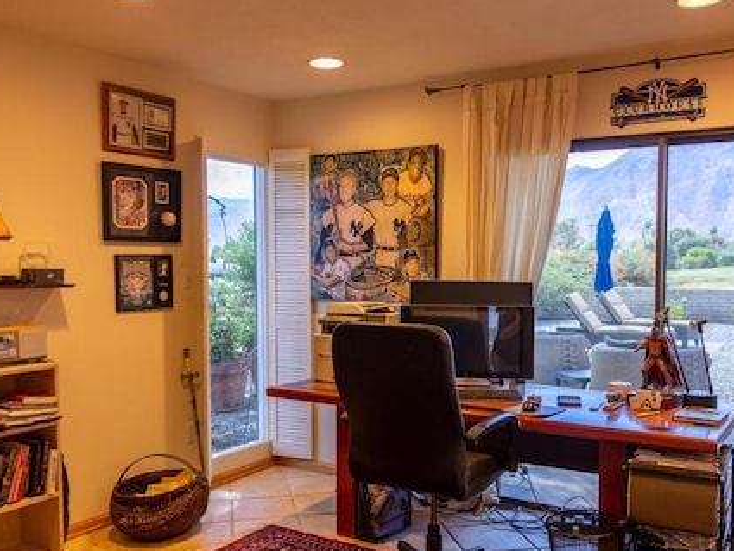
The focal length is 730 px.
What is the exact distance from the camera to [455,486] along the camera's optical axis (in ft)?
8.58

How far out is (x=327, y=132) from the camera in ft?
15.0

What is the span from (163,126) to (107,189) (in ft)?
1.64

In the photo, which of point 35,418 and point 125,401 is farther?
point 125,401

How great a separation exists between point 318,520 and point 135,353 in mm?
1297

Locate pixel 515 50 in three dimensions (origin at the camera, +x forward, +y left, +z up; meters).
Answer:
(3.61, -0.73, 1.09)

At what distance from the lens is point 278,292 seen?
15.3 feet

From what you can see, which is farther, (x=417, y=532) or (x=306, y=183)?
(x=306, y=183)

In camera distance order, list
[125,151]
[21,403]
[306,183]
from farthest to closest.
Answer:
1. [306,183]
2. [125,151]
3. [21,403]

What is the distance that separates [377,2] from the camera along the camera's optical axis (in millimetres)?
2940

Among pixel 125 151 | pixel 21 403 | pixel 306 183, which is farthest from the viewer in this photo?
pixel 306 183

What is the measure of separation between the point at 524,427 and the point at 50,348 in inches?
86.9

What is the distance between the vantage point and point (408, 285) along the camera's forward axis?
4125mm

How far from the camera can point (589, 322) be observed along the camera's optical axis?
3.80 meters

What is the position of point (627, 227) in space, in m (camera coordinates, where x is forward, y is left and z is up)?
(3.69, -1.32, 0.24)

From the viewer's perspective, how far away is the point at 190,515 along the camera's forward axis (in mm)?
3485

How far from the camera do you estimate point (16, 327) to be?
317 centimetres

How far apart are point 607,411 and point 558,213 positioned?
122cm

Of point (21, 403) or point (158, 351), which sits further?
point (158, 351)

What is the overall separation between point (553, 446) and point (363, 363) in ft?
4.18

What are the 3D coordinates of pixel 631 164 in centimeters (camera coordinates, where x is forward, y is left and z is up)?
(368, -133, 55)

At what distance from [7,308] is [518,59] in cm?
272

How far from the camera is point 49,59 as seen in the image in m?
3.49
